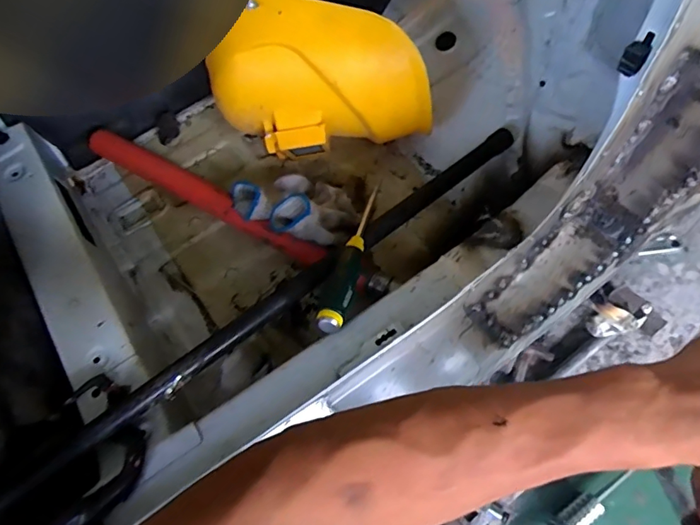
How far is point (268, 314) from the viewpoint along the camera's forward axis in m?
0.545

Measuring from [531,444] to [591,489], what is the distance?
125.7 centimetres

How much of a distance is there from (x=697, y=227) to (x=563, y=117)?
0.629 m

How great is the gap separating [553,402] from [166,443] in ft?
1.155

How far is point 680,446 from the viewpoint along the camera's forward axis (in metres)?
0.269

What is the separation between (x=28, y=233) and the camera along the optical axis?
67.0 cm

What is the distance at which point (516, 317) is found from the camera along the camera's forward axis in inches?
20.01

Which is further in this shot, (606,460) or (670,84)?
(670,84)

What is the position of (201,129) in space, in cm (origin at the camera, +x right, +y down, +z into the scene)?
(-24.1, -21.5, 79.7)

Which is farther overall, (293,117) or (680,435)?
(293,117)

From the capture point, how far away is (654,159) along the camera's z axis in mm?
426

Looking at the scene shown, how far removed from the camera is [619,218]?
0.465m

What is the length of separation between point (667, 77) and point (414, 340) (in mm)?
311

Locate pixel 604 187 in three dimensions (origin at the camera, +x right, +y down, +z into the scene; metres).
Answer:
(0.239, -0.071, 0.462)

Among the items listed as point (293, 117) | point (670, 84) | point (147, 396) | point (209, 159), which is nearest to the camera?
point (670, 84)

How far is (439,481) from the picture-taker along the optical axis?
0.870ft

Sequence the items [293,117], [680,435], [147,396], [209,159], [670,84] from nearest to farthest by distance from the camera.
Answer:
1. [680,435]
2. [670,84]
3. [147,396]
4. [293,117]
5. [209,159]

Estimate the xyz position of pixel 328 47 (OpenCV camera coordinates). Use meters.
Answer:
(-0.026, -0.253, 0.576)

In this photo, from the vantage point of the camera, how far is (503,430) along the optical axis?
27.2 cm

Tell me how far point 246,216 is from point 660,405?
0.499 meters

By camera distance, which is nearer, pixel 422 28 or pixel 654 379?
pixel 654 379

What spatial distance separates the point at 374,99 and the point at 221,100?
19.6 cm

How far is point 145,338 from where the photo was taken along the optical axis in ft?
1.997
